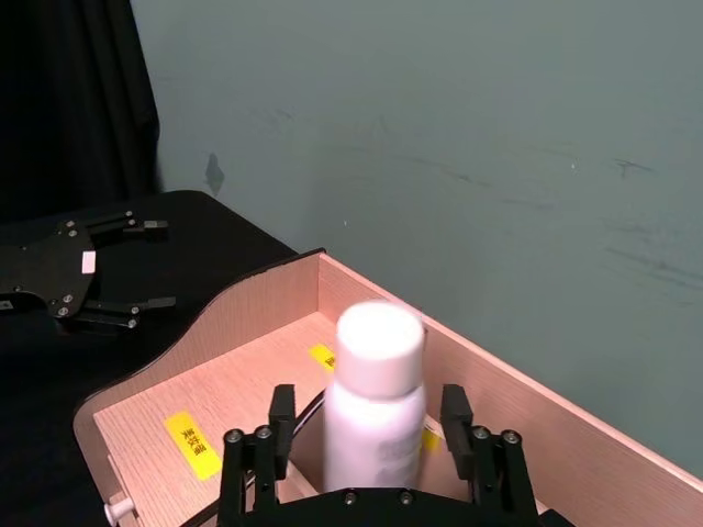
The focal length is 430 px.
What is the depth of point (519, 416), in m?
0.23
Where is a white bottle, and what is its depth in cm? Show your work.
Location: (375, 397)
Endpoints: (325, 396), (424, 395)
Size in pixels = √((424 − 325)² + (396 − 395)²) = 99 px
Actual size ≈ 4.2 cm
Depth = focal length × actual size ÷ size in pixels = 430 × 4.2 ÷ 99 = 18.2 cm
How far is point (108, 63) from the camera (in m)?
0.79
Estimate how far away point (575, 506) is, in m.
0.22
